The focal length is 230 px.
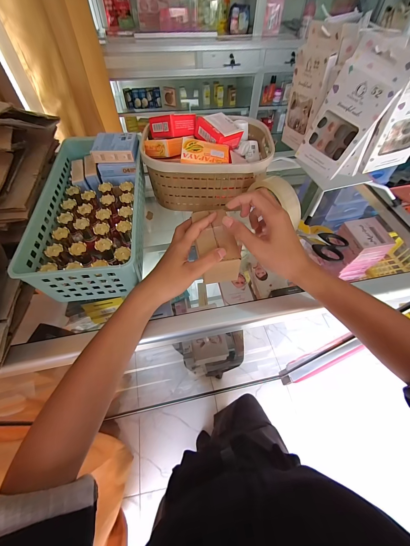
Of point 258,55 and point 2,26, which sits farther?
point 258,55

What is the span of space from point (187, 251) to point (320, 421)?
45.16 inches

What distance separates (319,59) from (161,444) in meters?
1.373

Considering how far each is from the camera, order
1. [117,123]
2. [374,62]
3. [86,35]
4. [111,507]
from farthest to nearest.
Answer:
[117,123], [86,35], [111,507], [374,62]

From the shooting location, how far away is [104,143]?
0.370m

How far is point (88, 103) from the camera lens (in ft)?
2.890

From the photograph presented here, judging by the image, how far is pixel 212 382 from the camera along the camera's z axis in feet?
3.925

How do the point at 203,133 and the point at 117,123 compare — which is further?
the point at 117,123

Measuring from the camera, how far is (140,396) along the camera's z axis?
1141 millimetres

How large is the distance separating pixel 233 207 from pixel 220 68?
1.464m

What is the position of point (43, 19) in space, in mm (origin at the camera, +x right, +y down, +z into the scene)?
(-454, -714, 634)

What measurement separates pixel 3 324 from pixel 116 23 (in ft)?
5.960

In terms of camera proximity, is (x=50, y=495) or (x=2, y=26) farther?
(x=2, y=26)

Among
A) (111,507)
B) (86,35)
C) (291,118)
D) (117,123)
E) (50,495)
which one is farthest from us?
(117,123)

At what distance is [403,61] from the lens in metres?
0.233

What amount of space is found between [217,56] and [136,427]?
2.009 meters

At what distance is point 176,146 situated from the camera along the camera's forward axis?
352 mm

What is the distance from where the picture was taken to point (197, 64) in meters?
1.268

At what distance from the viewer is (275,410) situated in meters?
1.188

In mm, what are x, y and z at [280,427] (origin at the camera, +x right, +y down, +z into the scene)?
(386, 793, 1155)

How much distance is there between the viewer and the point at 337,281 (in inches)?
10.74

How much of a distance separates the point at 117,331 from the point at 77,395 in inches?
2.79

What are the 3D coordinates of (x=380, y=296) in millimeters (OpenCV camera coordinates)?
(492, 66, 631)
